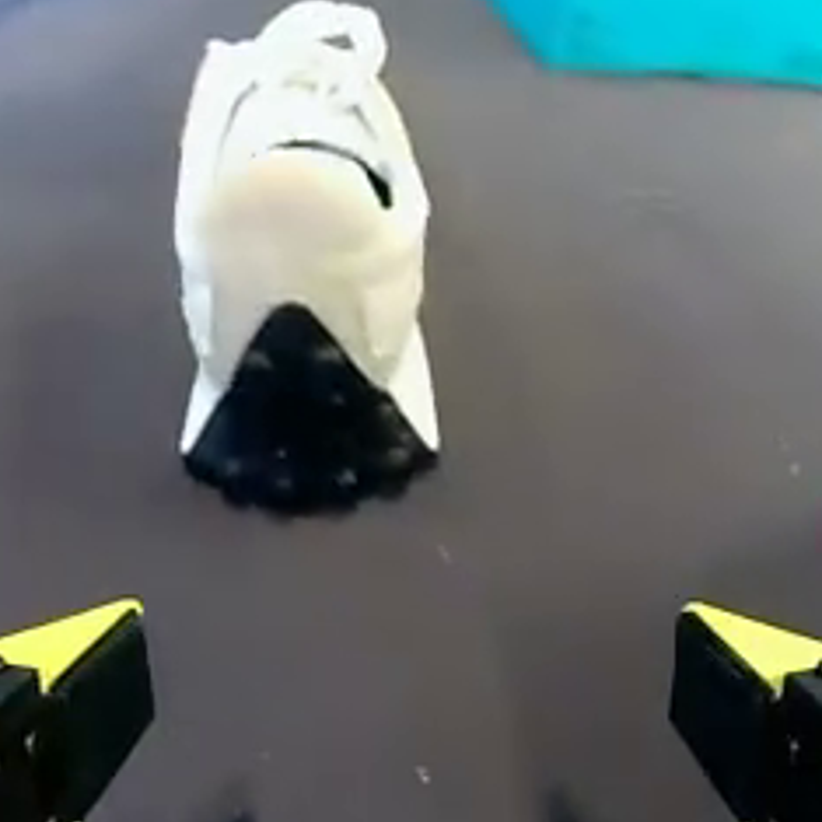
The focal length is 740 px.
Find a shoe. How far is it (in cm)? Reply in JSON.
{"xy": [302, 204], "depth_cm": 19.4}
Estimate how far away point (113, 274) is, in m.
0.34
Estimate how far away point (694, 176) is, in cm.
43.4
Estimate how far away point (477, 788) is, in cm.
18.3
